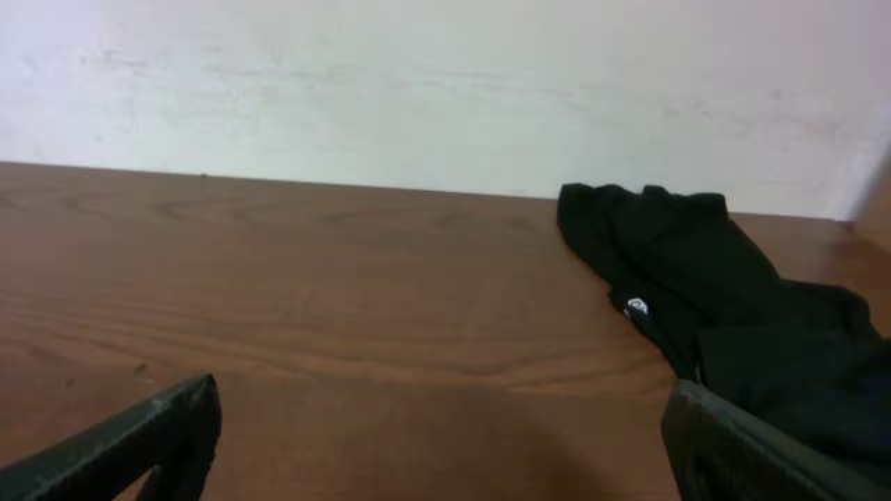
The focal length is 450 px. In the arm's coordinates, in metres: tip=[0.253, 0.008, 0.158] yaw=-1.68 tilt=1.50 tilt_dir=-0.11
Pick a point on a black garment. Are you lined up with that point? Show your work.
Black garment: pixel (759, 334)
Going straight down, the gripper lands: below the picture
Gap right in the picture ≈ 0.247 m
Gap up in the picture ≈ 0.207 m
Picture right, in the arm's axes = (cos(yaw), sin(yaw)) = (cos(-1.68), sin(-1.68)) = (-0.109, -0.994)
Picture up, in the arm's axes = (-sin(yaw), cos(yaw)) = (0.994, -0.109)
Move = gap right · picture right + gap up · picture up = 0.247 · (-0.109, -0.994) + 0.207 · (0.994, -0.109) = (0.179, -0.268) m
New position = tip + move = (0.253, 0.008) + (0.179, -0.268) = (0.432, -0.260) m
Length of the move = √(0.179² + (-0.268)²) = 0.322 m
Lined up (within 0.02 m)? 0.322 ≥ 0.02, so no
